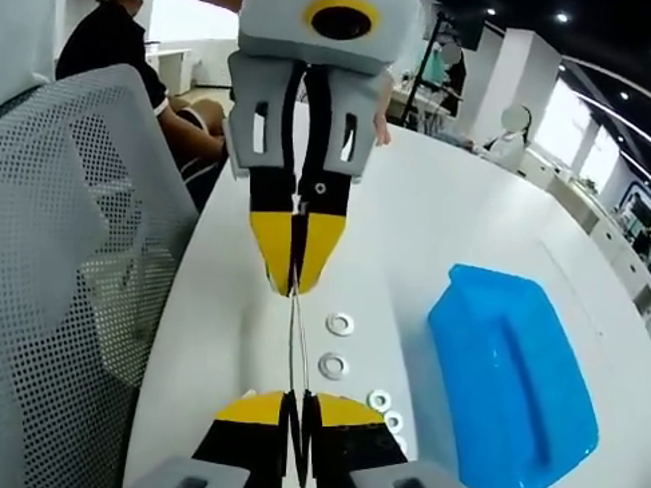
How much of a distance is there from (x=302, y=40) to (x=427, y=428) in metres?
0.222

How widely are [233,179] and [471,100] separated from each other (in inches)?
185.25

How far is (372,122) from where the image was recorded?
14.1 centimetres

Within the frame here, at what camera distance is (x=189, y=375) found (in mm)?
135

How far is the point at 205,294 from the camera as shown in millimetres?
181

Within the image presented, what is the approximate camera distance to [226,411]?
3.08 inches

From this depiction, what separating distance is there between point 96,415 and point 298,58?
24.3 centimetres

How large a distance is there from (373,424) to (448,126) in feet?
9.096

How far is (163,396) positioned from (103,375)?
0.064 m

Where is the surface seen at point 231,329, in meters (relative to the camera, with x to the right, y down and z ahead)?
(-0.059, 0.054, 0.167)

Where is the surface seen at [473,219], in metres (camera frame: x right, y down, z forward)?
(0.232, -0.041, 0.398)

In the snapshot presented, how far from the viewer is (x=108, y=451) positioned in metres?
0.103

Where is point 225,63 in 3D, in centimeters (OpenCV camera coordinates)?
(-145.8, -282.2, 350.9)

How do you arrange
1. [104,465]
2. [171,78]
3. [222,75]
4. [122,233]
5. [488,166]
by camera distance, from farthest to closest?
1. [222,75]
2. [171,78]
3. [488,166]
4. [122,233]
5. [104,465]

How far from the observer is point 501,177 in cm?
73.7

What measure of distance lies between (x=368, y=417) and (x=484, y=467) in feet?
0.346

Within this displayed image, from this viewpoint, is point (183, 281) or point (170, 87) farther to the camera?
point (170, 87)

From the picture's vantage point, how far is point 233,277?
200 mm

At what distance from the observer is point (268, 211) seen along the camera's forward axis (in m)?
0.133

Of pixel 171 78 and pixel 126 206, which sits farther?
pixel 171 78

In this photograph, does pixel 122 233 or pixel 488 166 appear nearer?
pixel 122 233

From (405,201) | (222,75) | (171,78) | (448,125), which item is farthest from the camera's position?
(222,75)

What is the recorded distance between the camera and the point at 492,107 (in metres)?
3.348
